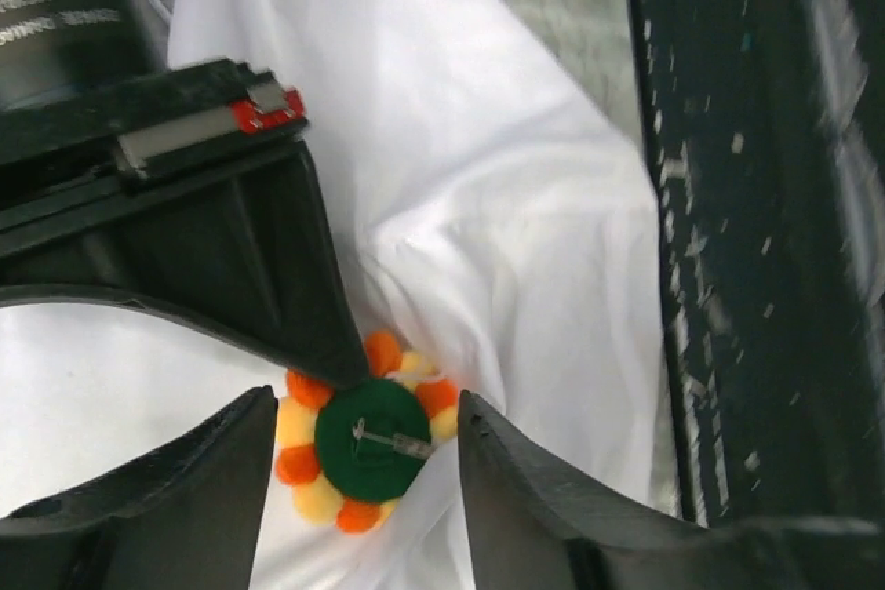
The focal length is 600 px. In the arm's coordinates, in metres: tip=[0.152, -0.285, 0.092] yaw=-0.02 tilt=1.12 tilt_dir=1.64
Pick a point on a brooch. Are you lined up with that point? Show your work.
Brooch: pixel (370, 437)
Spot straight below the gripper: (400, 421)
Offset right in the picture ≈ -0.009 m
Offset up in the picture ≈ -0.005 m
Picture right, in the arm's axes = (cos(yaw), sin(yaw)) = (cos(-0.02), sin(-0.02)) = (1.000, -0.020)
Picture up, in the arm's axes = (-sin(yaw), cos(yaw)) = (0.020, 1.000)
Move = offset right × picture right + offset up × picture up = -0.009 × (1.000, -0.020) + (-0.005) × (0.020, 1.000) = (-0.009, -0.005) m
New position = tip + move = (0.152, -0.285) + (-0.009, -0.005) = (0.143, -0.290) m
Distance to move = √((-0.009)² + (-0.005)²) = 0.010 m
Lined up (within 0.02 m)? 0.010 < 0.02, so yes
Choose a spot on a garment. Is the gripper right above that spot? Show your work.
Garment: pixel (495, 207)
Spot straight below the gripper: (400, 421)
Offset right in the picture ≈ 0.033 m
Offset up in the picture ≈ 0.078 m
Picture right, in the arm's axes = (cos(yaw), sin(yaw)) = (cos(-0.02), sin(-0.02)) = (1.000, -0.020)
Picture up, in the arm's axes = (-sin(yaw), cos(yaw)) = (0.020, 1.000)
Move = offset right × picture right + offset up × picture up = 0.033 × (1.000, -0.020) + 0.078 × (0.020, 1.000) = (0.035, 0.077) m
New position = tip + move = (0.152, -0.285) + (0.035, 0.077) = (0.187, -0.208) m
Distance to move = √(0.035² + 0.077²) = 0.085 m
Lined up (within 0.02 m)? 0.085 ≥ 0.02, so no
